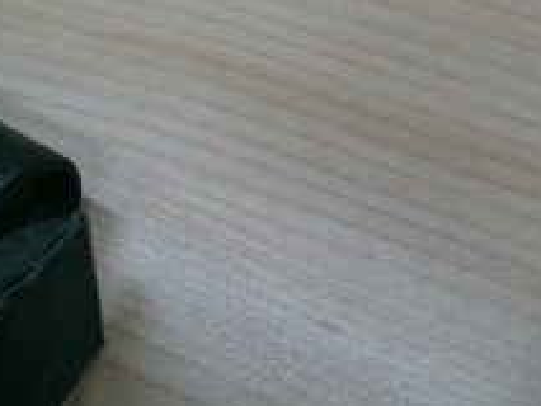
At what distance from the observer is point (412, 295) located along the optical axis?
0.097m

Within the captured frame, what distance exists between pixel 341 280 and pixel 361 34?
59mm

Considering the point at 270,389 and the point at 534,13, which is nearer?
the point at 270,389

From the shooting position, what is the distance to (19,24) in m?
0.133

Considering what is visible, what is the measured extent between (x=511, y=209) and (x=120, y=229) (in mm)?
74

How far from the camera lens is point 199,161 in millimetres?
112

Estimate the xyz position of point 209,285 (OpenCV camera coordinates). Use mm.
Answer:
(-11, 15, 101)

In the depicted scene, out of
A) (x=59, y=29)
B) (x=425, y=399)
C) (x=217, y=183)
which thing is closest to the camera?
(x=425, y=399)

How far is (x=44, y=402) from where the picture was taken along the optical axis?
7.3cm

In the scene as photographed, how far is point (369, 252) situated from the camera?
0.101 metres

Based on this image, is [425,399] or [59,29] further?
[59,29]

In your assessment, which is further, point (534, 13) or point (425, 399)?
point (534, 13)

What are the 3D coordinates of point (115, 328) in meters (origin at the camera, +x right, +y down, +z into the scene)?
(-0.027, 0.022, 0.098)

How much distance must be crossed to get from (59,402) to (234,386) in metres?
0.028

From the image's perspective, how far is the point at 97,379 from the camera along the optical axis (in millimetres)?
95

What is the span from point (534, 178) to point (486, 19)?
0.139ft

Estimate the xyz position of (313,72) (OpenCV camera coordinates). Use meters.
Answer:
(0.010, -0.029, 0.120)

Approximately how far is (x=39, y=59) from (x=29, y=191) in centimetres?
4.8

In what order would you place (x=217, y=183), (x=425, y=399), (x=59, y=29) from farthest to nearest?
(x=59, y=29), (x=217, y=183), (x=425, y=399)

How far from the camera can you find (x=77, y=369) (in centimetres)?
8.2

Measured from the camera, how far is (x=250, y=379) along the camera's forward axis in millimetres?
93

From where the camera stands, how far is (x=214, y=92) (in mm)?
120
